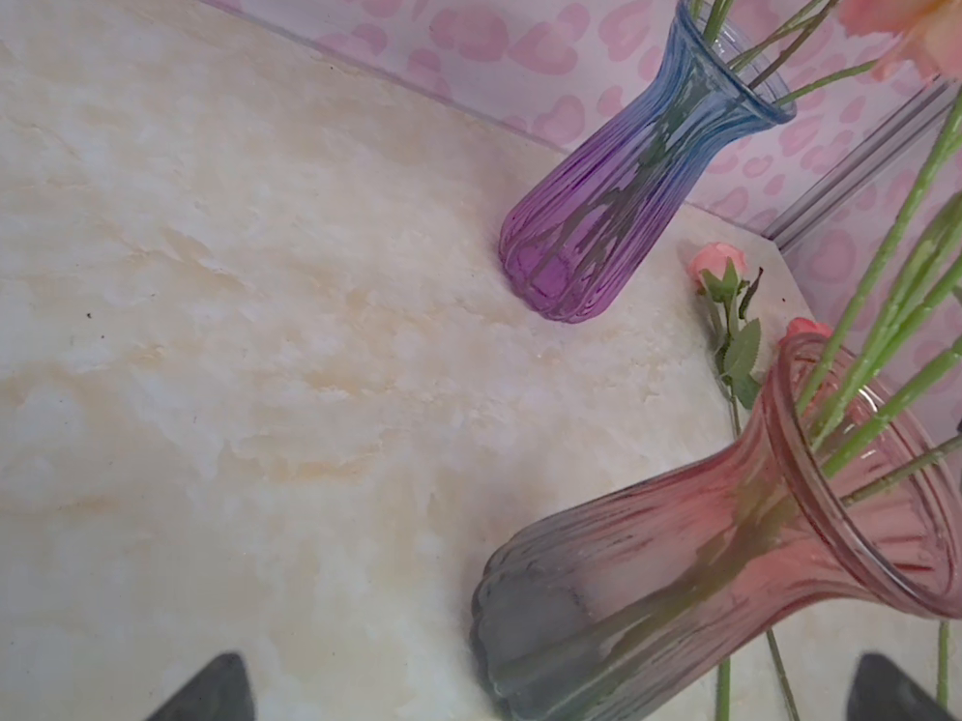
Input: I need the approach-axis distance from the fingertips to the vase near (623, 592).
Output: About 13.5 cm
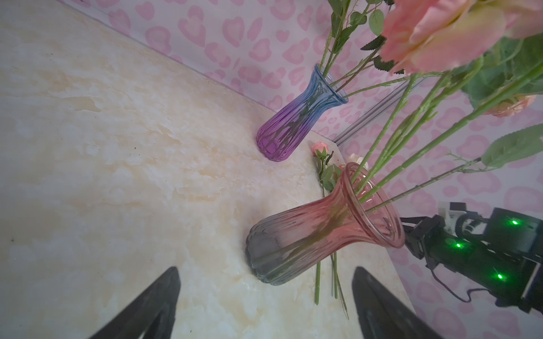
Input: I need the approach-axis distance from the fingertips to the vase near (280, 136).
Output: About 38.7 cm
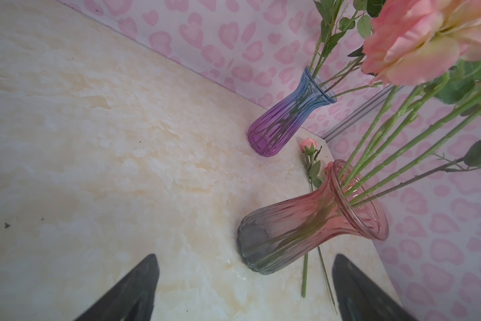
Input: I need the approach-axis distance from the fingertips to the vase near (287, 228).
Output: About 14.4 cm
